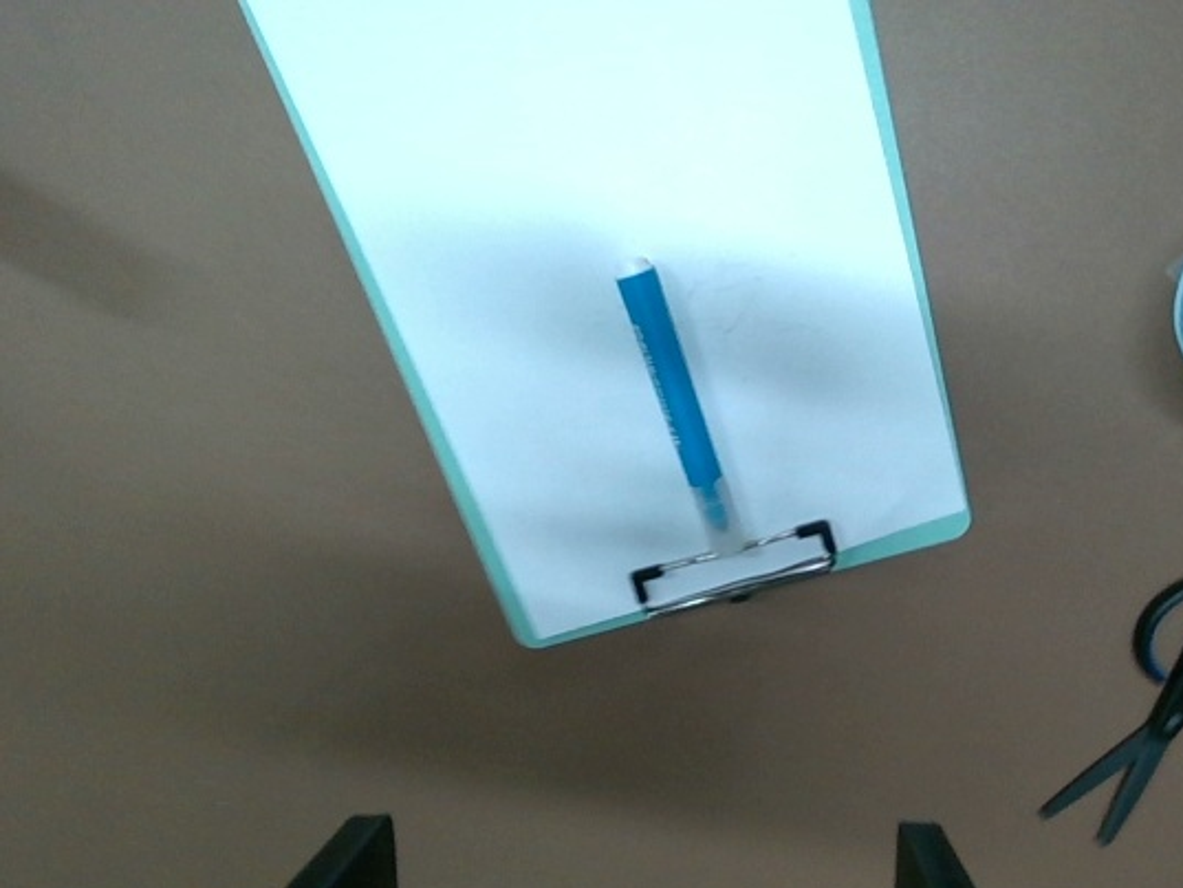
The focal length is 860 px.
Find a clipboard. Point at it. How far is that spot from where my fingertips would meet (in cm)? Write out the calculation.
Where the fingertips would meet: at (653, 843), depth ≈ 16.4 cm
Clipboard: at (507, 177), depth ≈ 33.7 cm
Forward = object depth - fingertip depth = 33.7 - 16.4 = 17.3 cm
Right of the fingertips ≈ -6.9 cm
Down from the fingertips ≈ -20.1 cm
Distance = sqrt(forward^2 + right^2 + down^2) = sqrt(17.3^2 + (-6.9)^2 + (-20.1)^2) = 27.4 cm
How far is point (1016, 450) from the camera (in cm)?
37.9
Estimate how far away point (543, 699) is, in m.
0.43
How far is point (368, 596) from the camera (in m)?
0.41
